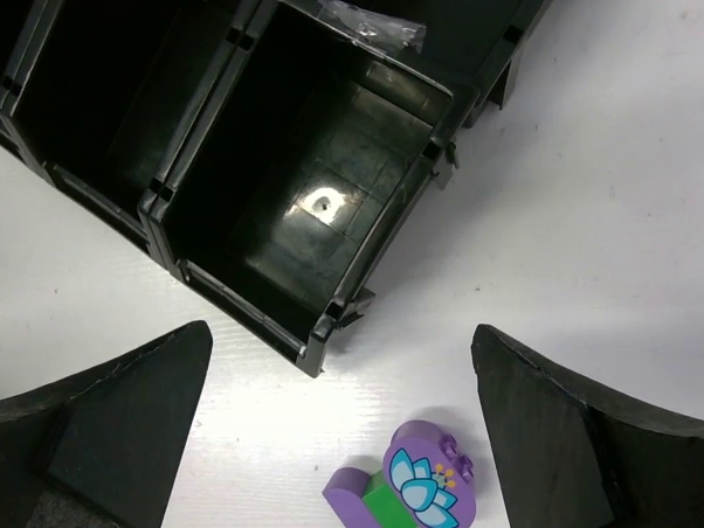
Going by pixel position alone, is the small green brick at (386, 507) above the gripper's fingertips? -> No.
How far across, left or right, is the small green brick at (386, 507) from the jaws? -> My estimate is 0.024 m right.
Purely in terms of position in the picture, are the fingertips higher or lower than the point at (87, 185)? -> The fingertips are lower in the picture.
